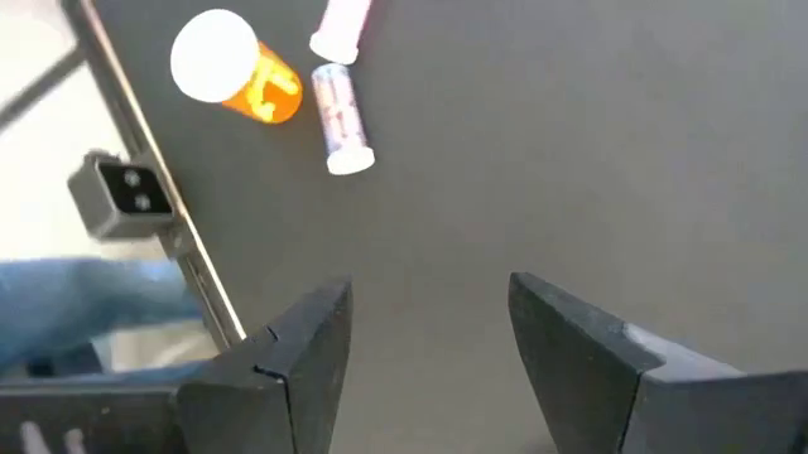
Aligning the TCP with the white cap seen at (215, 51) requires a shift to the left.
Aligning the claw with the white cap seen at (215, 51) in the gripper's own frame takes 10.6 cm to the left and 6.5 cm up.
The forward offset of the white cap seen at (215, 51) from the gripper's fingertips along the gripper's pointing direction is 13.2 cm.
